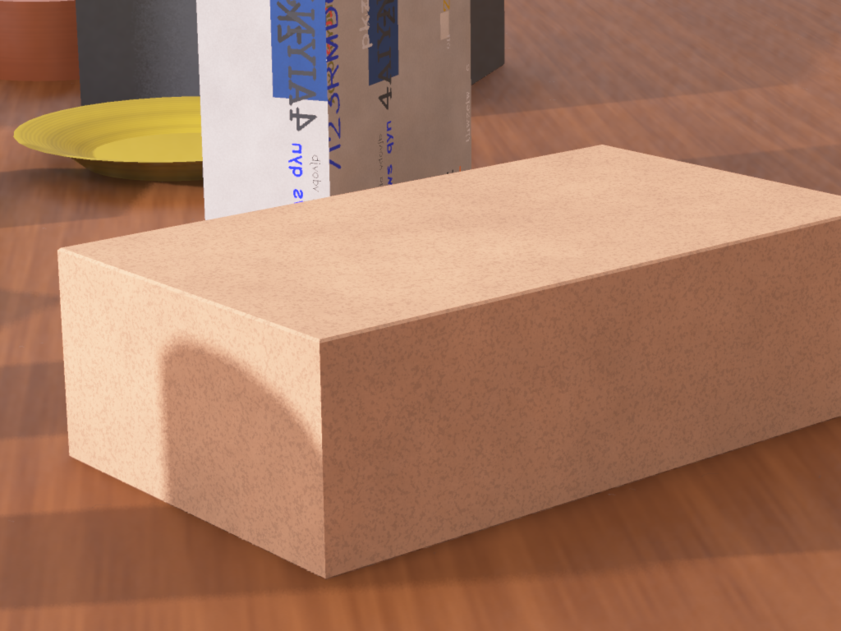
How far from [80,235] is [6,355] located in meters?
0.182

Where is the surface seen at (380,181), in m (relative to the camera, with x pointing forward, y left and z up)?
(0.980, 0.017, 0.057)

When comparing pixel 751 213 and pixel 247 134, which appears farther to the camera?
pixel 247 134

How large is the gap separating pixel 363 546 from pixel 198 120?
0.616 m

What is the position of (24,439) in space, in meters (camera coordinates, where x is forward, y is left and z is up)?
(0.750, 0.129, -0.040)

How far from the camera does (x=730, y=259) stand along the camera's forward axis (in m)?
0.709

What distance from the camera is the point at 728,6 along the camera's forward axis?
165.2 centimetres

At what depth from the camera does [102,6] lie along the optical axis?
4.227ft

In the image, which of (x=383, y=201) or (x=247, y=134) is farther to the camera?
(x=247, y=134)

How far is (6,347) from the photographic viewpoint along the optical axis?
85.1 centimetres

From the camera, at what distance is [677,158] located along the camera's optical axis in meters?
1.155

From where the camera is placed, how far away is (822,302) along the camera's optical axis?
2.433 ft

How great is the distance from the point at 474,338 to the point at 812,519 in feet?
0.377

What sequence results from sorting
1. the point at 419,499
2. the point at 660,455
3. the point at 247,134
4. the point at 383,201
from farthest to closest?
the point at 247,134 > the point at 383,201 > the point at 660,455 > the point at 419,499

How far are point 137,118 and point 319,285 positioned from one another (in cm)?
57.3

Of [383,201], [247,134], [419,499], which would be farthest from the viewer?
[247,134]

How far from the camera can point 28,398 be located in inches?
31.15

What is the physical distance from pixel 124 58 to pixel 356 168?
14.66 inches

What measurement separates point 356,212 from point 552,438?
120 millimetres

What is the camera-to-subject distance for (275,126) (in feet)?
3.087

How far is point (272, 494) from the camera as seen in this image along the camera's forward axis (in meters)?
0.644

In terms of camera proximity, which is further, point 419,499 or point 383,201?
point 383,201

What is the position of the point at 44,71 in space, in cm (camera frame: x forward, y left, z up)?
(139.1, 22.7, 14.7)
